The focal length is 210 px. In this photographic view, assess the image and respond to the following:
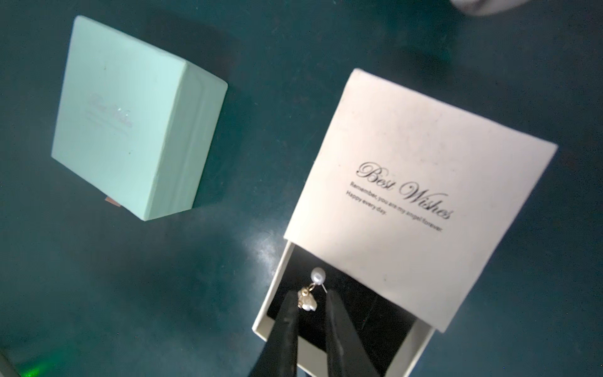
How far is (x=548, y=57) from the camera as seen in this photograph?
0.340ft

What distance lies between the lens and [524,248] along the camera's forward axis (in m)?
0.111

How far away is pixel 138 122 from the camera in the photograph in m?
0.131

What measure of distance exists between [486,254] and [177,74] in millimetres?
171

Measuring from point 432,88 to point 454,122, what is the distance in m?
0.046

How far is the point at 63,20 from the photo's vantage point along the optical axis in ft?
0.658

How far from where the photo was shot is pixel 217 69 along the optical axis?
156 mm

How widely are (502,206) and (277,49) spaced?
14.6 centimetres

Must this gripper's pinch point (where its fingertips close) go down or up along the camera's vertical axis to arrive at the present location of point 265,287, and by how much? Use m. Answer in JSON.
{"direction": "down", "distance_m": 0.019}

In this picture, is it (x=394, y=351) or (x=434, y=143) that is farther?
(x=394, y=351)

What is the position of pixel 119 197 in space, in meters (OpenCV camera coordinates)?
(-0.120, 0.007, 0.138)

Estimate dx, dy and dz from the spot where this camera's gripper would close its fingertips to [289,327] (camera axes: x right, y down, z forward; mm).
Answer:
(-10, -1, -15)

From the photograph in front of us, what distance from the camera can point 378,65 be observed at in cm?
12.5

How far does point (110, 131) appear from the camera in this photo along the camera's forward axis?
0.138m

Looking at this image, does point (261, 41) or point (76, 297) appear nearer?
point (261, 41)

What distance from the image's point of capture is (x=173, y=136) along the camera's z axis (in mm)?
128

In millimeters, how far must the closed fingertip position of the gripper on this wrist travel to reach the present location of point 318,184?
52

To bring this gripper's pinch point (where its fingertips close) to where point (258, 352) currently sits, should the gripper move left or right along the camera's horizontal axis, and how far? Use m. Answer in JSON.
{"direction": "left", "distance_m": 0.039}

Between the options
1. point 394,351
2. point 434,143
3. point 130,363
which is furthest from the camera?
point 130,363

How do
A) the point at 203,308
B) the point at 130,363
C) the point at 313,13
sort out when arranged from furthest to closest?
the point at 130,363
the point at 203,308
the point at 313,13

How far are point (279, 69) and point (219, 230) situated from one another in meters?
0.119

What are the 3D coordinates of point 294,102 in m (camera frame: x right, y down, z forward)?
(-0.005, -0.052, 0.142)

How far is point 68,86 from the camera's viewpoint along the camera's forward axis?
146 mm

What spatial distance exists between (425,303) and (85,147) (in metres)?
0.221

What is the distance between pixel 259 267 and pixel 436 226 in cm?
11.9

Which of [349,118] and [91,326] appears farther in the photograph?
[91,326]

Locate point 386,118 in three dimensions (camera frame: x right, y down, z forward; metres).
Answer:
(0.035, -0.027, 0.089)
